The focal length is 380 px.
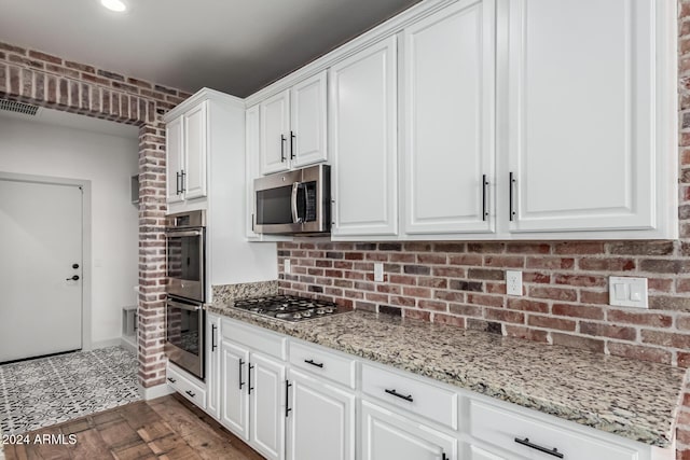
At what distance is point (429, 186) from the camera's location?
1777mm

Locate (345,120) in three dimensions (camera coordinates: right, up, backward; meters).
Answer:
(0.00, 0.63, -2.16)

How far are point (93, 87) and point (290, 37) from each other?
163cm

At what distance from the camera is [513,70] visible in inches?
58.6

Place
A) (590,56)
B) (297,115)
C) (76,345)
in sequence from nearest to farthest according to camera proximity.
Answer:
1. (590,56)
2. (297,115)
3. (76,345)

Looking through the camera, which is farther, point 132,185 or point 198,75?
point 132,185

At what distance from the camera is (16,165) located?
13.9 ft

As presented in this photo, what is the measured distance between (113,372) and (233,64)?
326 cm

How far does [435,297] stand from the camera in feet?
6.90

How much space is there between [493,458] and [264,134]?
7.75ft

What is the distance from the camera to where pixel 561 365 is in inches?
54.7

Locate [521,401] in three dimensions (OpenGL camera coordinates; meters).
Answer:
(0.54, -0.52, -1.15)

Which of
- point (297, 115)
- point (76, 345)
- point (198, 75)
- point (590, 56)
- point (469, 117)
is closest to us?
point (590, 56)

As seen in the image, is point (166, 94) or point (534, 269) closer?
point (534, 269)

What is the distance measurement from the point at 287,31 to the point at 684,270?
2.47 m

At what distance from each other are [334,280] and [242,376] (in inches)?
34.0

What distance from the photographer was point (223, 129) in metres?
2.87

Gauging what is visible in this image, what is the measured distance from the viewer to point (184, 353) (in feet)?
9.90

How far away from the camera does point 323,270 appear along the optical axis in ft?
9.13

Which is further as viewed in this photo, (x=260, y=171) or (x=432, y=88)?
(x=260, y=171)

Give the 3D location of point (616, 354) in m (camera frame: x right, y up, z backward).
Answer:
(1.07, -0.49, -1.50)

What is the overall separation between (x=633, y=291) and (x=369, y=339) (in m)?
1.07

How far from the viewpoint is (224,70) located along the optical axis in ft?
10.3
